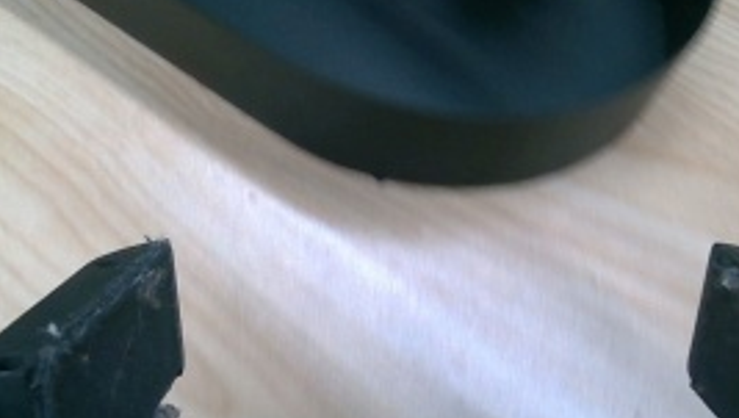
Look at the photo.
> From the camera's viewpoint, is the spot at (499,300) closer in than the spot at (585,161)?
yes
> Tell me how far into the scene the spot at (134,106) sits, measured from the camera. [cm]
~16 centimeters
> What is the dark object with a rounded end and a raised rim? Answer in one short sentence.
It looks like a dark, shallow tray or container.
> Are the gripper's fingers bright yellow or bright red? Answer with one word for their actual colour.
Black
> Estimate how far from the lens the tray wall located at (463,131) is. [cm]
~14 centimeters
> The spot at (660,275): less than 33 centimeters from camera?
yes
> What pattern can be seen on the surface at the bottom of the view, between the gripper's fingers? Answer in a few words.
Pale, streaky wood grain
